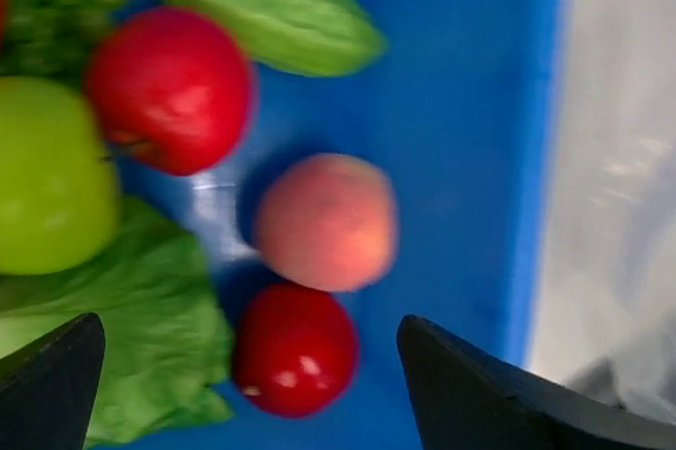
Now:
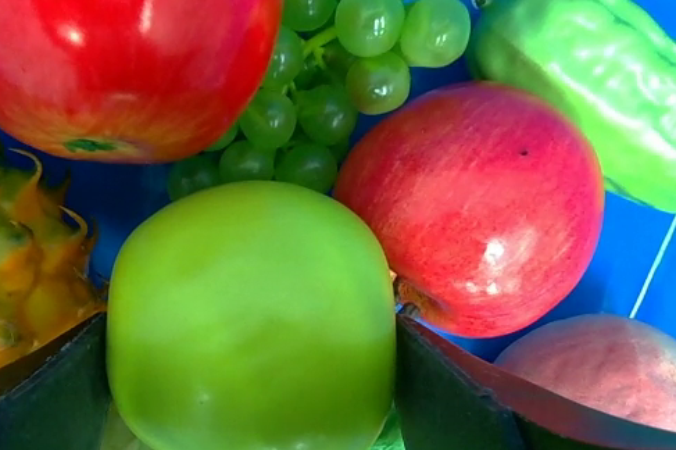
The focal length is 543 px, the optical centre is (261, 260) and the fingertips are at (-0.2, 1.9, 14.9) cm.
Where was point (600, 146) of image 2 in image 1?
[250, 35]
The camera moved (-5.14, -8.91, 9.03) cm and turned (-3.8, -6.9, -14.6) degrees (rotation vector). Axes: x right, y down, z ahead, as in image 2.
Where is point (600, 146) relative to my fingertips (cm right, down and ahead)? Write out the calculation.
Match in image 1: (250, 35)
Lens distortion: small
Corrected for the turn = (250, 35) rotated by (3.8, 6.9, 14.6) degrees = (380, 2)
Parallax in x = 380 - 600 = -220 px
Pixels from centre = 380 - 261 = 119 px
Depth = (focal length · move right - pixels from centre · move ahead) / parallax = (543 · (-5.14) - 119 · 9.03) / (-220) = (-2791.02 - 1074.57) / (-220) = -3865.59 / (-220) = 17.6 cm
Right of the camera ≈ 11.2 cm
Down from the camera ≈ -3.7 cm
From the fingertips = (right, down, depth) - fingertips = (11.2, -3.7, 17.6) - (-0.2, 1.9, 14.9) = (11.4, -5.6, 2.7) cm
Between the fingers? no
